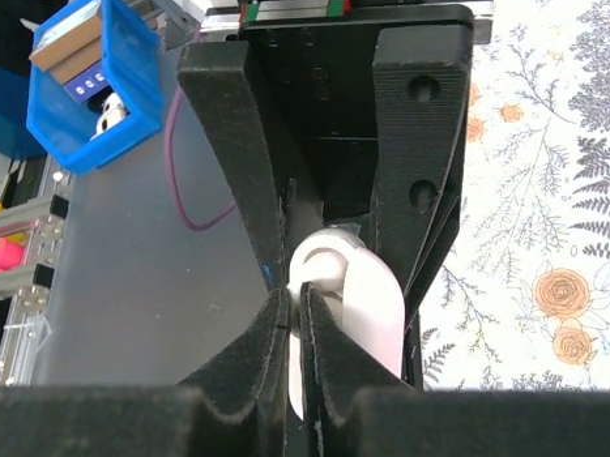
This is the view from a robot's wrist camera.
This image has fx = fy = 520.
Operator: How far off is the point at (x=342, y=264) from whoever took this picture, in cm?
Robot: It's 15.6 centimetres away.
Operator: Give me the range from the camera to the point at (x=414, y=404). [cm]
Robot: Roughly 3.3 centimetres.
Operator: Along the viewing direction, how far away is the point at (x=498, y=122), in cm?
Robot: Close to 47.7 centimetres.
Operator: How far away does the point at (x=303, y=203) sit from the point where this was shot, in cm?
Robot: The camera is 17.7 centimetres from the point at (x=303, y=203).
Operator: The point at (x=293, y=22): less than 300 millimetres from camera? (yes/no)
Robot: yes
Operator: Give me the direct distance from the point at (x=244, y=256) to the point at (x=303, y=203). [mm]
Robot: Estimated: 392 millimetres.
